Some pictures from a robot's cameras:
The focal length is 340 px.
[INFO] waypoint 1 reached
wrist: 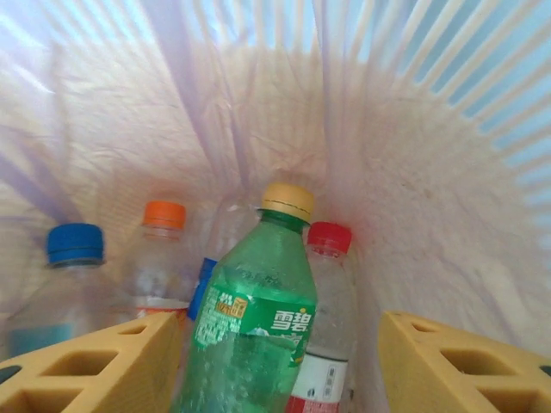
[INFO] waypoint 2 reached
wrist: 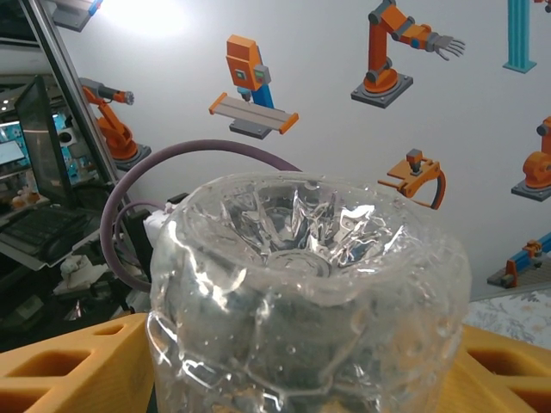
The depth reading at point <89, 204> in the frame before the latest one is 23 centimeters.
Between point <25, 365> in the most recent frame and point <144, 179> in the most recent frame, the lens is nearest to point <25, 365> in the most recent frame.
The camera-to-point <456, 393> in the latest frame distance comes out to 7 centimeters.
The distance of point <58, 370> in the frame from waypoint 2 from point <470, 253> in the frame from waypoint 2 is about 90 centimeters.
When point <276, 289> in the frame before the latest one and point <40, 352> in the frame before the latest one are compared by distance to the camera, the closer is point <40, 352> in the frame before the latest one.
